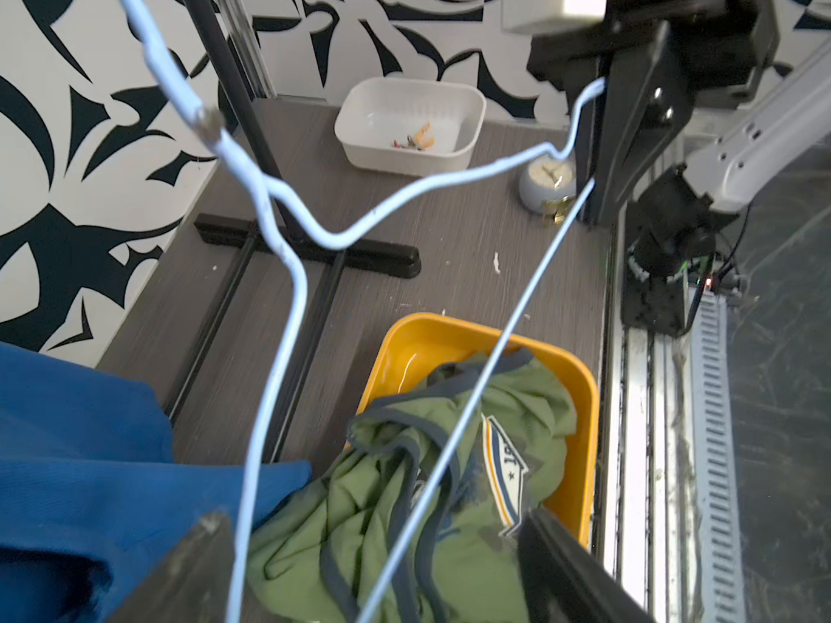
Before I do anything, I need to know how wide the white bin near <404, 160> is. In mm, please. Something like 249 millimetres.
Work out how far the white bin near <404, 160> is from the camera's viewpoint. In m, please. It's 0.674 metres away.
